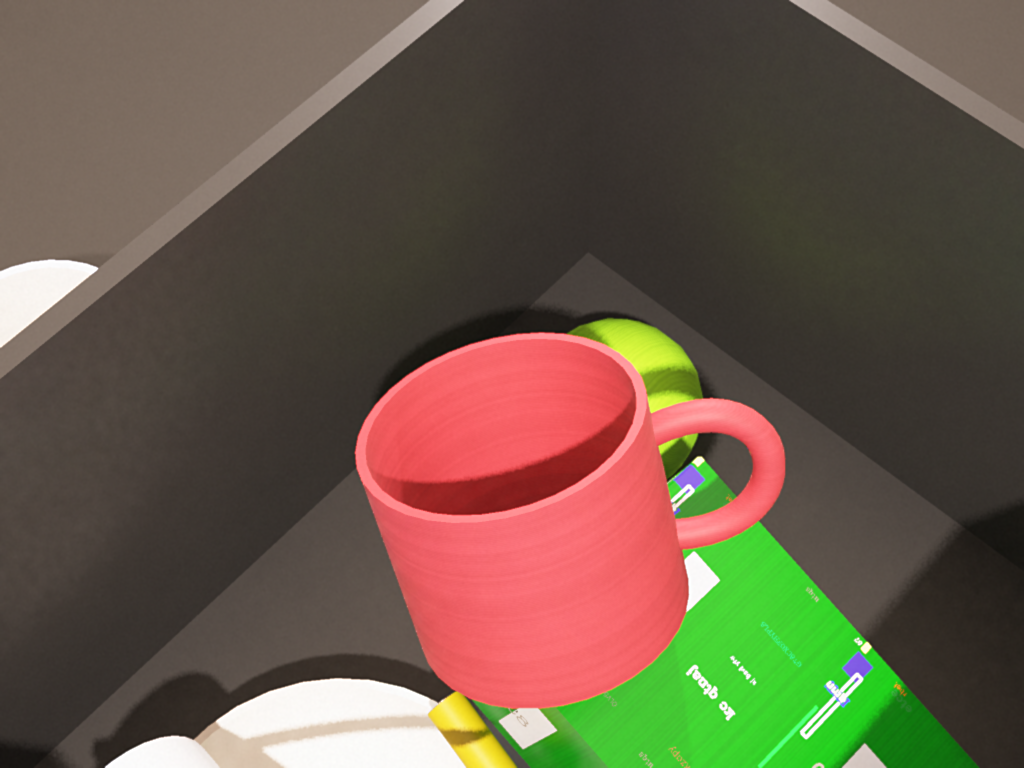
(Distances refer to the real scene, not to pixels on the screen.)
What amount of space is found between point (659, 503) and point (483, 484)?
0.082 m

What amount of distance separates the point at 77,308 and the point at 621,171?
10.75 inches

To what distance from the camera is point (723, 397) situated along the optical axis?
0.738m

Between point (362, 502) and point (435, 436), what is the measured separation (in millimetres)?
160

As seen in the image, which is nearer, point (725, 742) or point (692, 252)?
point (725, 742)

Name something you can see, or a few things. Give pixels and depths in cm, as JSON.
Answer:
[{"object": "mug", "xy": [560, 557], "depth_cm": 49.5}]

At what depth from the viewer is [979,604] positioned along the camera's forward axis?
68.9cm

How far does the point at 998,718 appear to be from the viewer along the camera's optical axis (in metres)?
0.665

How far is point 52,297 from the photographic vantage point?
67.4cm

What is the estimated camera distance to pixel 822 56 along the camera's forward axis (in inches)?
22.41

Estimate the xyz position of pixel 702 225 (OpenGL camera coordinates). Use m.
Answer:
(0.075, 0.063, -0.693)

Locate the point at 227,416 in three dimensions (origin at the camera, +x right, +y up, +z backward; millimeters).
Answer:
(-99, -11, -610)

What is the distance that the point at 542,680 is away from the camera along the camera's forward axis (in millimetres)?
521

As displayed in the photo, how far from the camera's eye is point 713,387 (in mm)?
741

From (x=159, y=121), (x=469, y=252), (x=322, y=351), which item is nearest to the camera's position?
(x=322, y=351)

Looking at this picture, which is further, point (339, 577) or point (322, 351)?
point (339, 577)

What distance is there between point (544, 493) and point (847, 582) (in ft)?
0.548

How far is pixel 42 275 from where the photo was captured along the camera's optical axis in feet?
2.177
